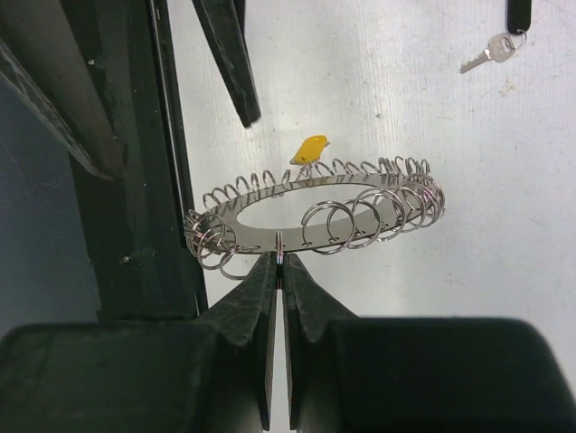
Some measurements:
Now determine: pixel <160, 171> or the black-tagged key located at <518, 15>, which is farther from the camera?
Pixel <160, 171>, by depth.

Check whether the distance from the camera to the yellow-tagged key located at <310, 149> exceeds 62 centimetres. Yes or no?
no

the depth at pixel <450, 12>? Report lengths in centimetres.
35.2 centimetres, roughly.

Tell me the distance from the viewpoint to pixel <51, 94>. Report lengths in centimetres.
8.8 centimetres from the camera.

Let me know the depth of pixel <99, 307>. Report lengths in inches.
Maybe 18.7 inches.

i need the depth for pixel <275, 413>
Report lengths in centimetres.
Around 46.1 centimetres.

